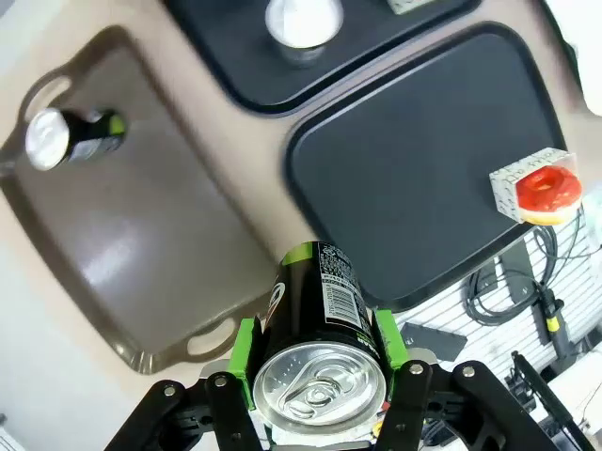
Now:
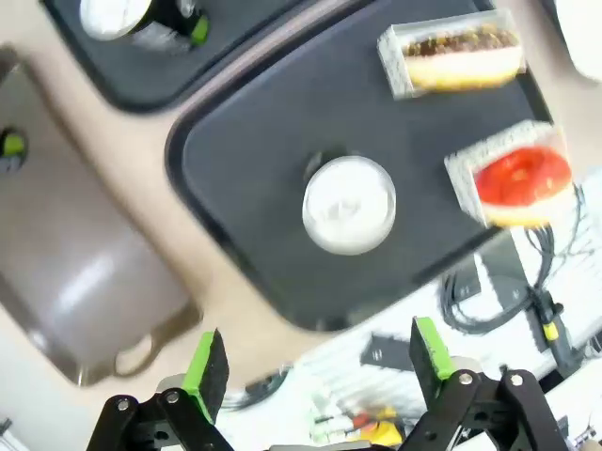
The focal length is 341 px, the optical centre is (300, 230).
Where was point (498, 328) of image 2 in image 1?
[509, 320]
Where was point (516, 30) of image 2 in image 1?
[546, 78]
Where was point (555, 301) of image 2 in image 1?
[556, 297]
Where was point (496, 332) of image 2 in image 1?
[507, 324]
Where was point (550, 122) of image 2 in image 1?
[566, 150]
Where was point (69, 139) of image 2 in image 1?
[179, 128]
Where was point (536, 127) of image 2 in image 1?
[556, 153]
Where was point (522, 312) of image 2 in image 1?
[529, 306]
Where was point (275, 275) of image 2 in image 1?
[356, 259]
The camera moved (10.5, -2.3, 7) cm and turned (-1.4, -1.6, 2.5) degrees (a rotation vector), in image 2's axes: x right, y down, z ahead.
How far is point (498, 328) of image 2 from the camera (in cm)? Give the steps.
In image 1: (509, 320)
Lens distortion: too large to triangulate
Depth by eye ≈ 53.6 cm
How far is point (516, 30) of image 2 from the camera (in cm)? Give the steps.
In image 1: (546, 78)
Lens distortion: too large to triangulate
Depth by eye ≈ 24.3 cm
